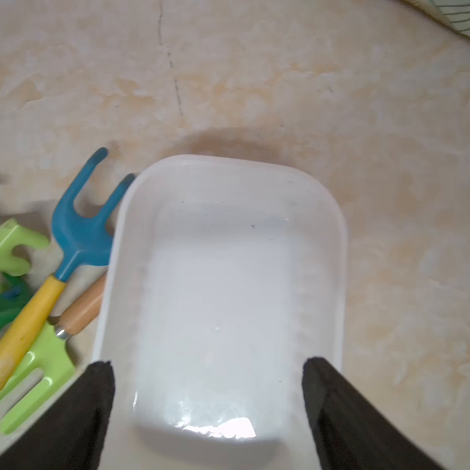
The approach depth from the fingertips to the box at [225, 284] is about 13.4 cm.
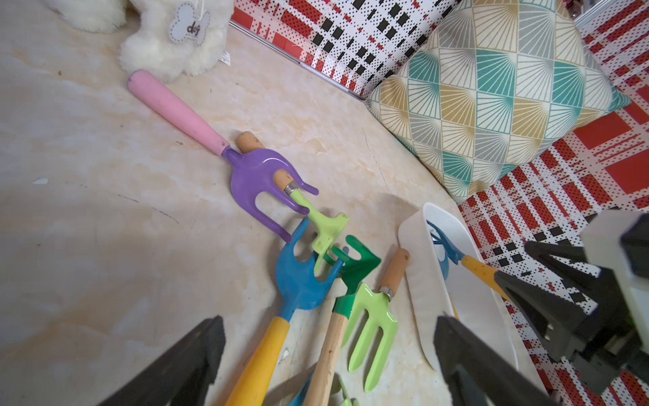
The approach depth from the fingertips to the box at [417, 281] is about 19.3 cm.
